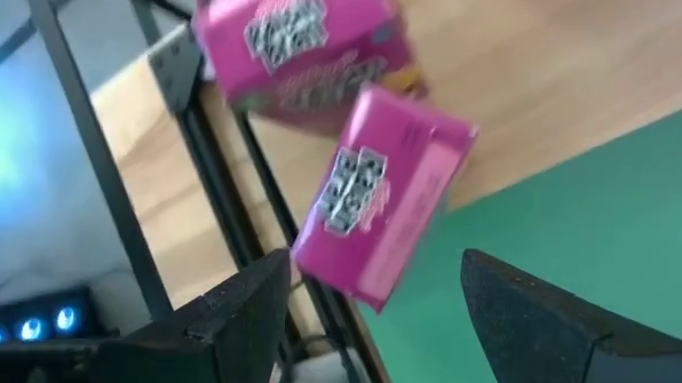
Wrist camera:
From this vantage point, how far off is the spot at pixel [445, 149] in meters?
0.117
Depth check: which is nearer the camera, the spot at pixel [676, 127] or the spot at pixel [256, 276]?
spot at pixel [256, 276]
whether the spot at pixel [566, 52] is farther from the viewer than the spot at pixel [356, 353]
no
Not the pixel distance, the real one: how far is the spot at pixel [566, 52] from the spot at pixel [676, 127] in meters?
0.095
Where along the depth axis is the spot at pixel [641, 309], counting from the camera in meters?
0.242
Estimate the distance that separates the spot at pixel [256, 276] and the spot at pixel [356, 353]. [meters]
0.236
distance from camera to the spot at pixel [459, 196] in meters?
0.236
